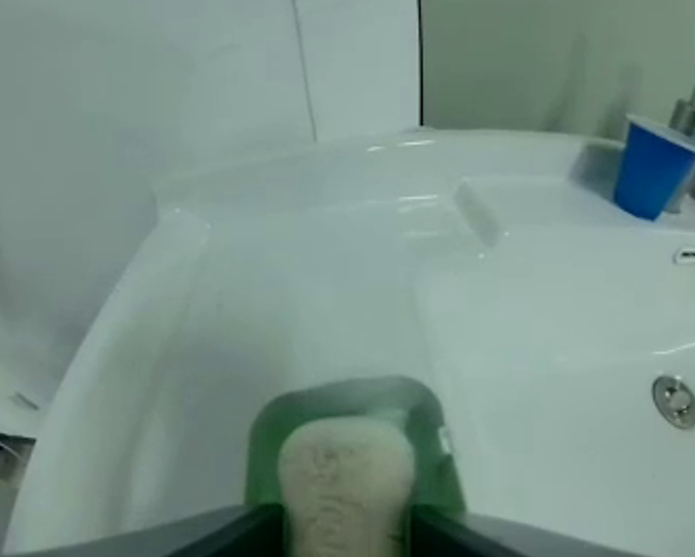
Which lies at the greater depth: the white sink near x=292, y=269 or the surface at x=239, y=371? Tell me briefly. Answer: The white sink near x=292, y=269.
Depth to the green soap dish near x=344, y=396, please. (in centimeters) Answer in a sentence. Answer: The depth is 11.6 centimetres.
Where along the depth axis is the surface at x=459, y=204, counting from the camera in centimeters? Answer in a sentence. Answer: That's 27.3 centimetres.
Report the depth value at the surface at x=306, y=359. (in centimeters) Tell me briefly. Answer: Roughly 16.1 centimetres.
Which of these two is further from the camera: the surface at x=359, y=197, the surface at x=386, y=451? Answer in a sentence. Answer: That would be the surface at x=359, y=197.
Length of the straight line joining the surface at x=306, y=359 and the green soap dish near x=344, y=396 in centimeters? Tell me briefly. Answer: About 5.0 centimetres.
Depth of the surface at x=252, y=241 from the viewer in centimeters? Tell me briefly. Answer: 24.6 centimetres from the camera.
